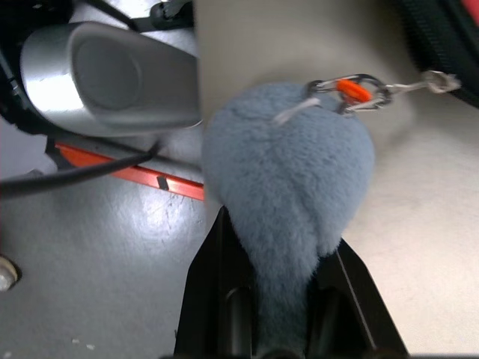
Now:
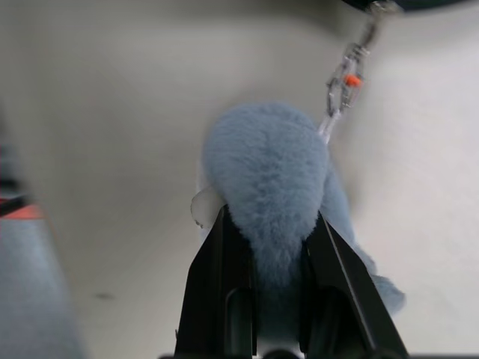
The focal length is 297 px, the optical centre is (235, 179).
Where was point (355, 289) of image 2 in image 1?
on the gripper
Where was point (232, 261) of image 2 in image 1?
on the gripper
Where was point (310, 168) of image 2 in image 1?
moved
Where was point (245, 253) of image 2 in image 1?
on the gripper
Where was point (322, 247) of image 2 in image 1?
on the gripper
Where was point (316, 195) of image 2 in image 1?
moved
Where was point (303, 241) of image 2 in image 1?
on the gripper
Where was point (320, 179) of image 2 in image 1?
moved
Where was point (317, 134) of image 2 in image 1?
moved
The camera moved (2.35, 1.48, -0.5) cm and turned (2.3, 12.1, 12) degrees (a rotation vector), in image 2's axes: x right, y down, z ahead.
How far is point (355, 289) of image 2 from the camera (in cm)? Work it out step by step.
In image 1: it moves with the camera, so can't triangulate
Estimated depth ≈ 5.9 cm
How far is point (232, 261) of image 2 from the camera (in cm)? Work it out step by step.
In image 1: it moves with the camera, so can't triangulate
Estimated depth ≈ 6.2 cm
